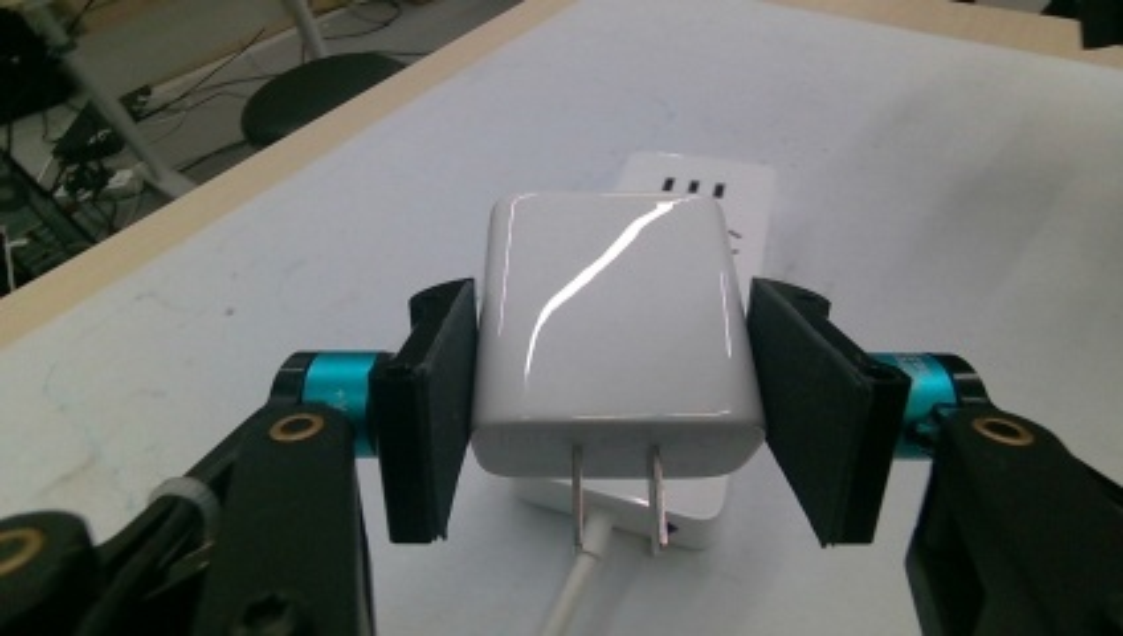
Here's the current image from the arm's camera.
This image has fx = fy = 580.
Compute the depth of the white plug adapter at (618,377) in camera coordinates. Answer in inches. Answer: 3.2
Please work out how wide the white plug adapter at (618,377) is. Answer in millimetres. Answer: 40
